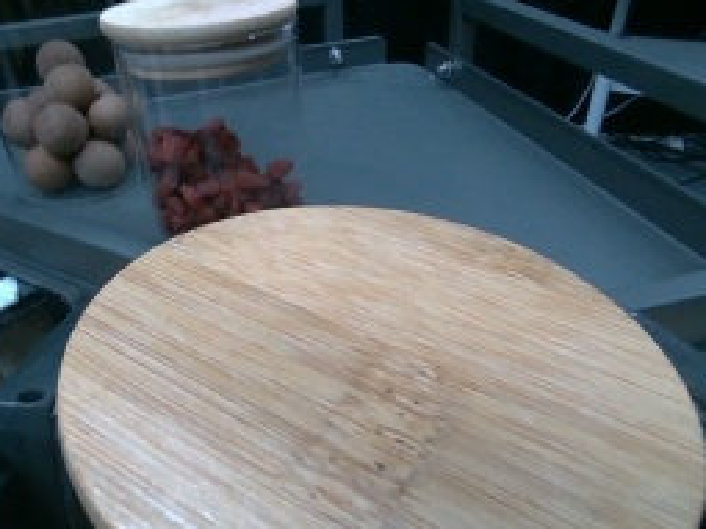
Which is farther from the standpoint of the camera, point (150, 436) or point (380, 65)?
point (380, 65)

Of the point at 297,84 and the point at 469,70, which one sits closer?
the point at 297,84

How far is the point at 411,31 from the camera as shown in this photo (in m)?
1.917

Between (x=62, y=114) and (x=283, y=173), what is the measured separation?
0.364ft

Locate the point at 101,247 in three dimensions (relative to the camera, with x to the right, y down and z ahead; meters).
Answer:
(-0.087, -0.006, 0.200)

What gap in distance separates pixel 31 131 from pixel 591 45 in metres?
0.241

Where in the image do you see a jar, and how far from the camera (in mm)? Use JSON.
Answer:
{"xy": [375, 411], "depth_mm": 63}

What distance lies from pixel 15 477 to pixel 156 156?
154 millimetres

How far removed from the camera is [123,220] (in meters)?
0.257

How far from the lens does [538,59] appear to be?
6.302 ft

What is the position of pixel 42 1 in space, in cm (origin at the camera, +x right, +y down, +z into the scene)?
(-12.0, -10.2, 22.5)

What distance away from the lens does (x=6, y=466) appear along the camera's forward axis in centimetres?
6.9

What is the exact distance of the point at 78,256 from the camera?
0.210 meters

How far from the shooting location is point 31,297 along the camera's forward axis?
0.235 metres

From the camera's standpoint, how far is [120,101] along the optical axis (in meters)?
0.269

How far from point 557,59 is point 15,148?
6.243 ft

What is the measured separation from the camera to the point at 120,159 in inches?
10.80
